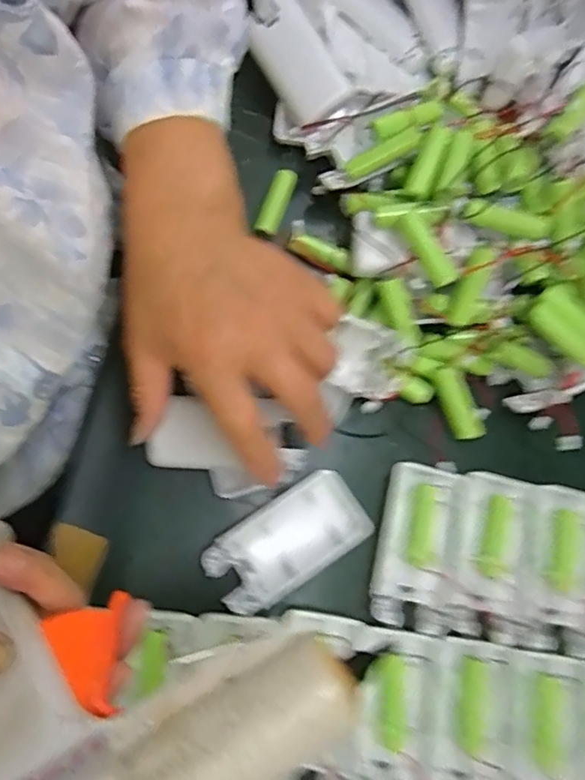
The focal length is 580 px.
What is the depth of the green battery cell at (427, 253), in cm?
35.5
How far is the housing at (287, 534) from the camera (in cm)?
34.9
